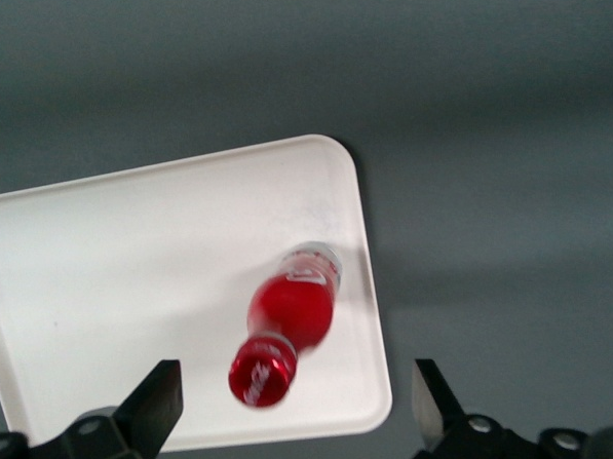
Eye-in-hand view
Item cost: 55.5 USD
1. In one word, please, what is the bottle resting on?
Tray
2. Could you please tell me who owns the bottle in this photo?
I'm sorry, but the photo doesn't show who owns the bottle.
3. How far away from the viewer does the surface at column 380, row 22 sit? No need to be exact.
31 centimetres
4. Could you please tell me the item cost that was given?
It is 55.5 USD.
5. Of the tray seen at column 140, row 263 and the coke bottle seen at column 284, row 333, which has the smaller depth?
The coke bottle
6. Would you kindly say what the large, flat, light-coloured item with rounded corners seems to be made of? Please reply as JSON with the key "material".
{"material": "plastic"}
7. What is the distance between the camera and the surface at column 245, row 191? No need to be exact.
34 centimetres
